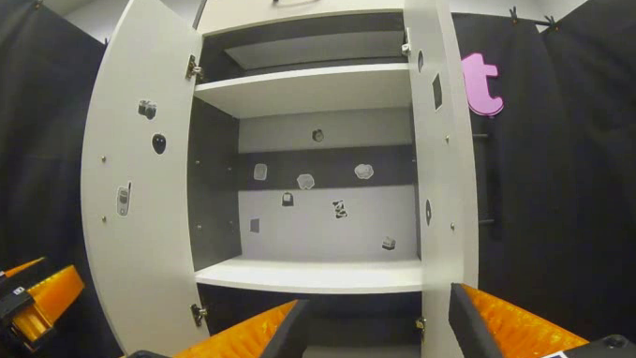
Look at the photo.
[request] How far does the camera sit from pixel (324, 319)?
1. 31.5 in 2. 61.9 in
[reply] 1. 31.5 in
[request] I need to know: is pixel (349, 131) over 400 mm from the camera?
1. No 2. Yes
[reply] 2. Yes
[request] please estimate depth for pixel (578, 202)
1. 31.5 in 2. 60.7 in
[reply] 1. 31.5 in
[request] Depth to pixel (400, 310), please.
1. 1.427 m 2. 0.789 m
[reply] 2. 0.789 m
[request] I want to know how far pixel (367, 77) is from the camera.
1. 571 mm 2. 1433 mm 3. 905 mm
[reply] 1. 571 mm
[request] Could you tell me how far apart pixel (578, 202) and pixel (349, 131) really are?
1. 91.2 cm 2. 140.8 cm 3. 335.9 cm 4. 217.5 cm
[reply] 1. 91.2 cm
